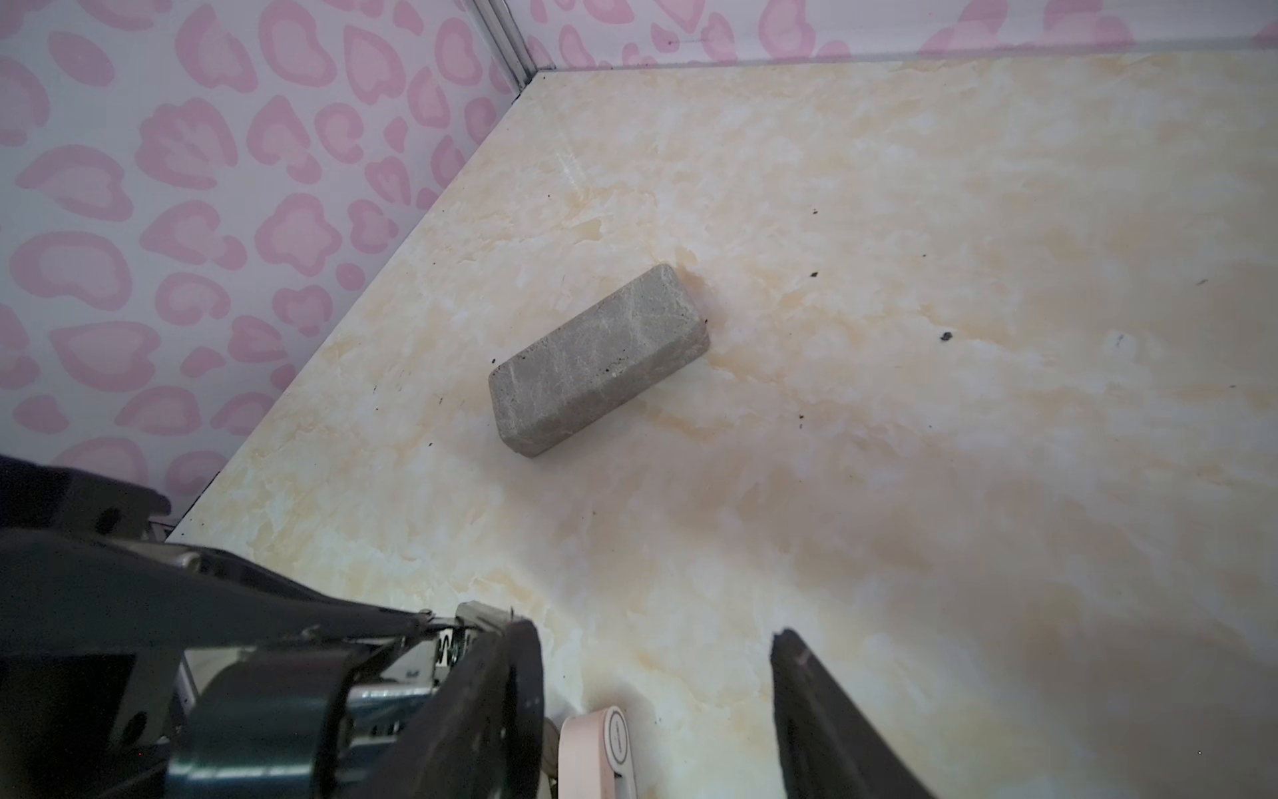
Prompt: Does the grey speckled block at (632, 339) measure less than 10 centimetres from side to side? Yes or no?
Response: yes

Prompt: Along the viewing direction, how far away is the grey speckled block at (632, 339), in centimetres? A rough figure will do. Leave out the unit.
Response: 31

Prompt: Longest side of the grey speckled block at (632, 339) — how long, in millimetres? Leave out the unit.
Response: 157

